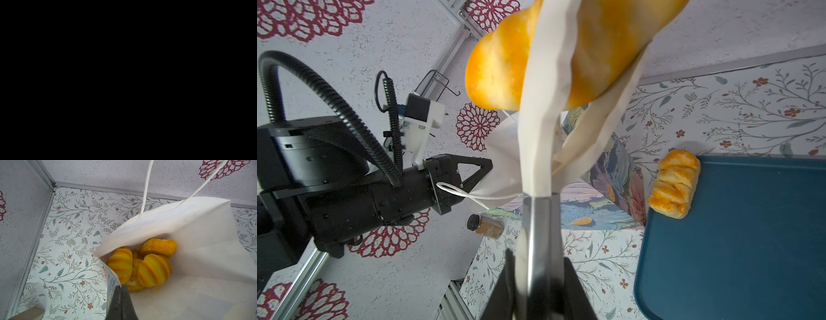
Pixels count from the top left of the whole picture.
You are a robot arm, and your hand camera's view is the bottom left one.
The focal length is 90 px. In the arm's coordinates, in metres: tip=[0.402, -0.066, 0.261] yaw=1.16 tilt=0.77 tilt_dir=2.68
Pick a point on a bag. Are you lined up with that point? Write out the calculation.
Bag: at (180, 226)
Where the gripper would land if it went straight down: (116, 275)
Error right in the image ≈ 0.133 m
Error up in the image ≈ 0.103 m
Image right, in the arm's axes = (cos(yaw), sin(yaw)) = (cos(1.16), sin(1.16)) = (0.399, 0.917)
Image up, in the arm's axes = (-sin(yaw), cos(yaw)) = (-0.917, 0.399)
Move = error right * image right + error up * image up = 0.133 * (0.399, 0.917) + 0.103 * (-0.917, 0.399) = (-0.041, 0.163) m
Goal = tip + move = (0.402, -0.066) + (-0.041, 0.163) = (0.361, 0.097) m
Distance to move = sqrt((-0.041)^2 + 0.163^2) = 0.168 m
Lined up (within 0.02 m)? 0.168 >= 0.02, so no
